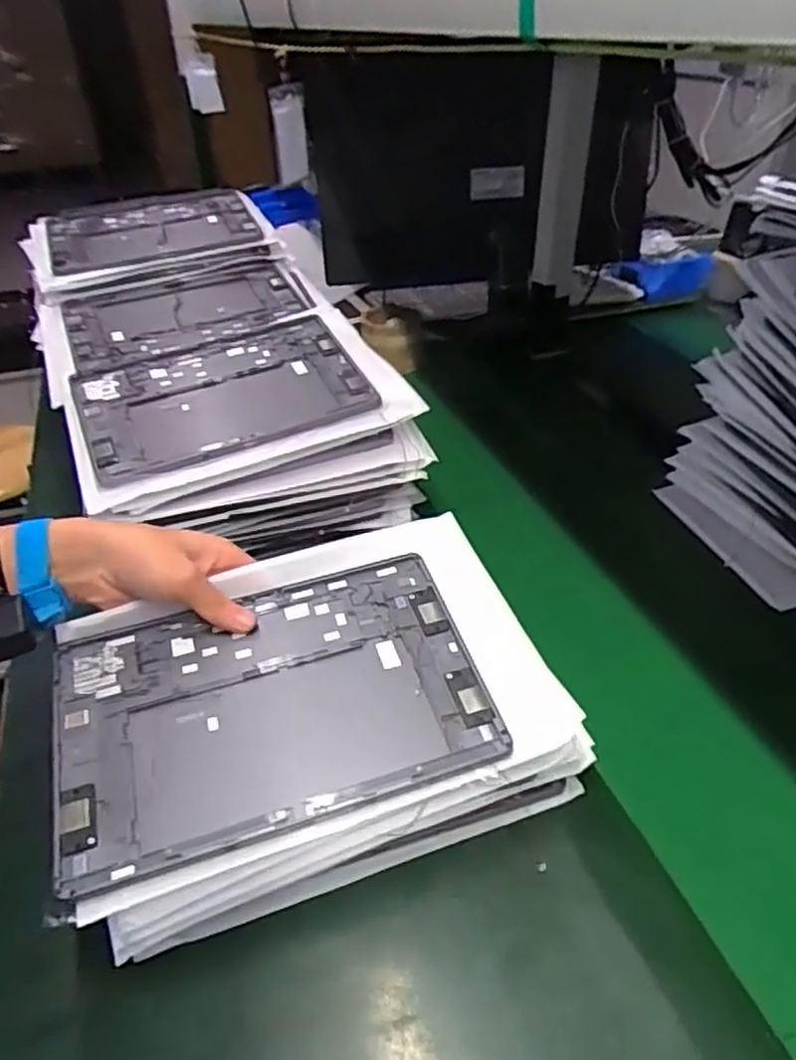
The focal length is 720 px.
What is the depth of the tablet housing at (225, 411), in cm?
68.1
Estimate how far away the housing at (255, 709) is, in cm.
44.5
